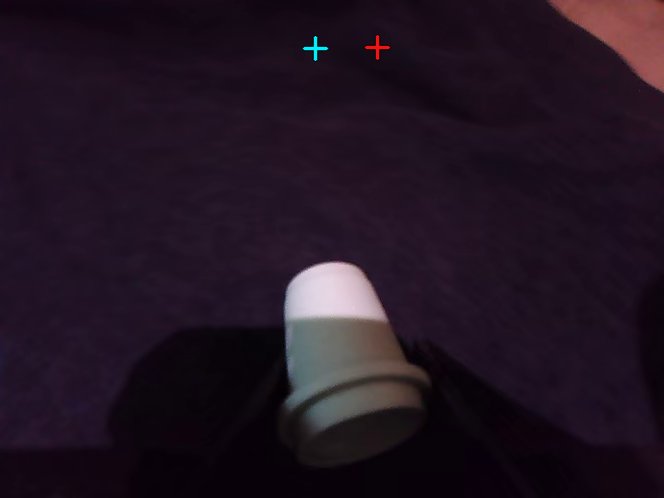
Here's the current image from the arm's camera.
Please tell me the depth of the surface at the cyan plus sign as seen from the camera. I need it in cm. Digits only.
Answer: 19.1
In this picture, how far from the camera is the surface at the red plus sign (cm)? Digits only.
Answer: 18.8
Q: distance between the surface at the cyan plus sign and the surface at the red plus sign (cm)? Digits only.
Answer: 2.5
